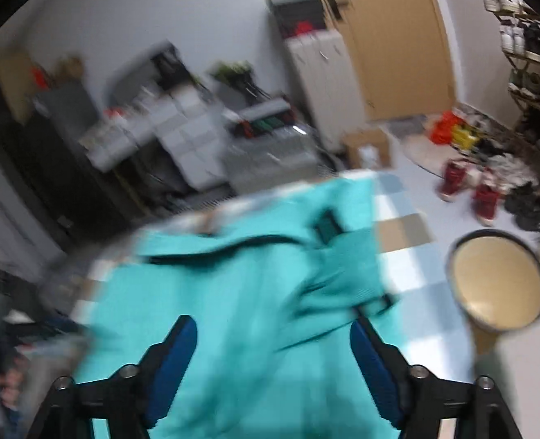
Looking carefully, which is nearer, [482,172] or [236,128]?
[482,172]

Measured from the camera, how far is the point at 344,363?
0.568 ft

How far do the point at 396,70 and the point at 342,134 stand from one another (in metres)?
0.747

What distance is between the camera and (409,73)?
1.314 m

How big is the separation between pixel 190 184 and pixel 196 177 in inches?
3.01

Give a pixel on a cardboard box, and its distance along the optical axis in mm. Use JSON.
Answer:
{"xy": [367, 145], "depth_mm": 1070}

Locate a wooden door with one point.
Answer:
(397, 41)

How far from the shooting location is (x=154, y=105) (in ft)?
3.946

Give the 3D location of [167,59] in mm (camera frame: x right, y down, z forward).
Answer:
(-531, -862, 1055)

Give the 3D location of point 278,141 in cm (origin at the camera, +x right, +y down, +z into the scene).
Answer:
(3.7, -34.3, 107.7)

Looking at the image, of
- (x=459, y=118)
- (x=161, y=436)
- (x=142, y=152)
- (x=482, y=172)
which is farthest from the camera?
(x=142, y=152)

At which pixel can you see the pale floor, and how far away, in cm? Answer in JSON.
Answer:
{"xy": [422, 181], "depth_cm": 95.8}

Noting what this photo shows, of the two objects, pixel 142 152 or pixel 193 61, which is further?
pixel 142 152

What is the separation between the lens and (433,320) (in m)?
0.193

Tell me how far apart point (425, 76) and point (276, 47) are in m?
1.019

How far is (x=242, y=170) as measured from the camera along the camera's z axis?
46.28 inches

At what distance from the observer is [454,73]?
1222 mm

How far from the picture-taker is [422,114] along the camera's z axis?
1.479 m

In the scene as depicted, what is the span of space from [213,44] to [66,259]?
2.351 m

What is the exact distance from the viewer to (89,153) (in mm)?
1345
